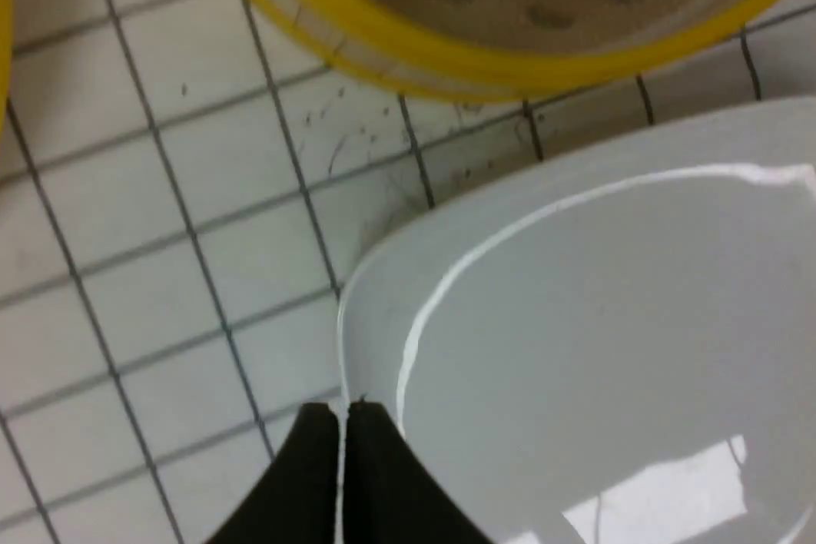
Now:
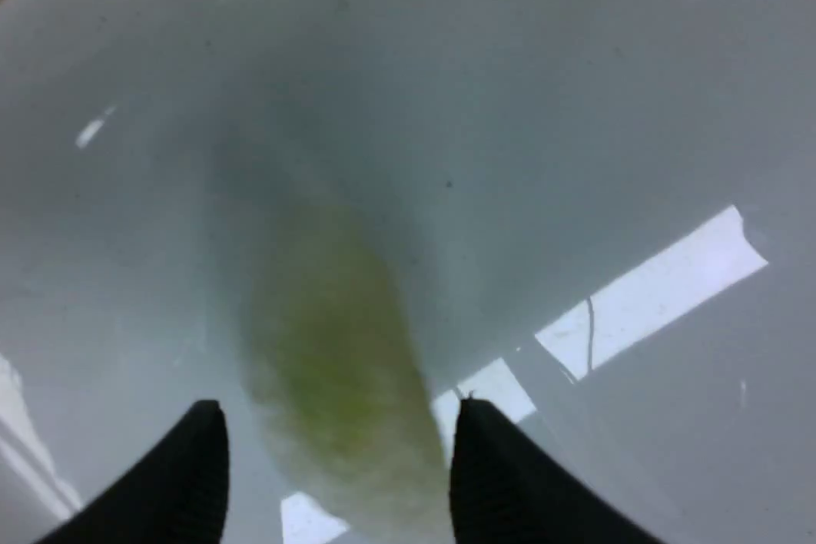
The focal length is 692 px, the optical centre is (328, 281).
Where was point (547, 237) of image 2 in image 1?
[641, 349]
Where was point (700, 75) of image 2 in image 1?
[721, 289]
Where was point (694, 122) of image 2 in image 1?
[717, 310]
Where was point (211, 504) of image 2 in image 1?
on the gripper
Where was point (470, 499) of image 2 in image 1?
on the gripper
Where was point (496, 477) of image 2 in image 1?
on the gripper
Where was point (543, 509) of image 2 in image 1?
on the gripper
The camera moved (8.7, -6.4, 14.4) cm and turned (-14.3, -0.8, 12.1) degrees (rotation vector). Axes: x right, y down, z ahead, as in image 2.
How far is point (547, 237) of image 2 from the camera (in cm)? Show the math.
Match in image 1: (641, 349)
Lens distortion: small
With the camera's turn undone = (641, 349) rotated by (14.3, 0.8, -12.1) degrees = (648, 106)
Disparity in y = 106 − 237 = -131 px
Pixels from centre = 106 − 281 = -175 px
Depth = (focal length × move down − pixels from centre × move ahead) ÷ disparity = (692 × (-6.4) − (-175) × 14.4) ÷ (-131) = (-4428.8 − (-2520)) ÷ (-131) = -1908.8 ÷ (-131) = 14.6 cm
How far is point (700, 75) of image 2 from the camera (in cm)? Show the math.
Match in image 1: (721, 289)
Lens distortion: small
With the camera's turn undone = (721, 289) rotated by (14.3, 0.8, -12.1) degrees = (726, 24)
Disparity in y = 24 − 75 = -51 px
Pixels from centre = 24 − 281 = -257 px
Depth = (focal length × move down − pixels from centre × move ahead) ÷ disparity = (692 × (-6.4) − (-257) × 14.4) ÷ (-51) = (-4428.8 − (-3700.8)) ÷ (-51) = -728 ÷ (-51) = 14.3 cm
